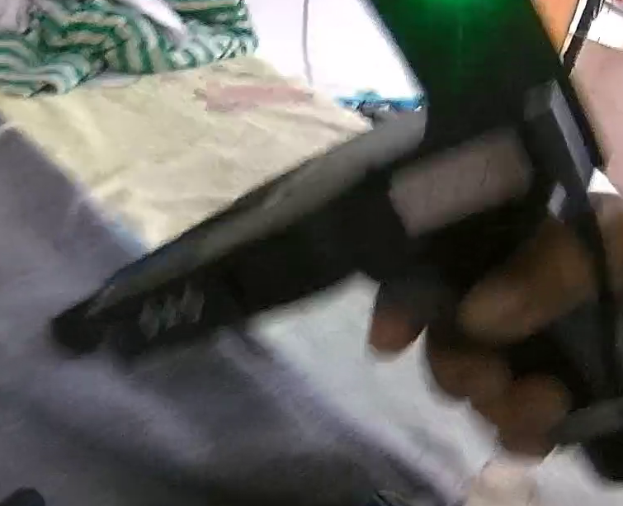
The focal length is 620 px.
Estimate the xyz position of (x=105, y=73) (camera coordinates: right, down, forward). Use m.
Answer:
(-0.172, -0.161, 0.499)

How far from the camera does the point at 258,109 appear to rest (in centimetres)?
50.3

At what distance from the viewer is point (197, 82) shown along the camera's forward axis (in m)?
0.52

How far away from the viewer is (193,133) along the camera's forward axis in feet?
1.43

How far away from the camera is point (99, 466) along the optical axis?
0.18 m

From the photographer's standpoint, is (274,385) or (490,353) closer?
(490,353)

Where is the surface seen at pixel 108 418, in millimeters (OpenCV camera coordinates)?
(-67, 55, 192)

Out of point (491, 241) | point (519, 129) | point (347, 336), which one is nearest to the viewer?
point (519, 129)

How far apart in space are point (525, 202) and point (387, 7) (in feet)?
0.17

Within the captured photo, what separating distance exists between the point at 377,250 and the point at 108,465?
0.12 meters

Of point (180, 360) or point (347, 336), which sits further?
point (347, 336)

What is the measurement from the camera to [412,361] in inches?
11.32

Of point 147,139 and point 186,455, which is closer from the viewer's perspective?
point 186,455

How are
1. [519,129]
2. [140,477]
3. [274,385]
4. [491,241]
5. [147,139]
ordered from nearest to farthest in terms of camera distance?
1. [519,129]
2. [491,241]
3. [140,477]
4. [274,385]
5. [147,139]

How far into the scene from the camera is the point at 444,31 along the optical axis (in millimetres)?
120

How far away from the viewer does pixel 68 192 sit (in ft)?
0.95

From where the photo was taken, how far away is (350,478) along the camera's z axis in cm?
18.5

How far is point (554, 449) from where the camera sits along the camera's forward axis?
0.575 feet

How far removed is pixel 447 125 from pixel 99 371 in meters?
0.15

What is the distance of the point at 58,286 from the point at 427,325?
0.15 metres

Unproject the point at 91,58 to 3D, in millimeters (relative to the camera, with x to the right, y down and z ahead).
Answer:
(-179, -171, 483)

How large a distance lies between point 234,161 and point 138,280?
0.26m

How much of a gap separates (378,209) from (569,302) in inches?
2.27
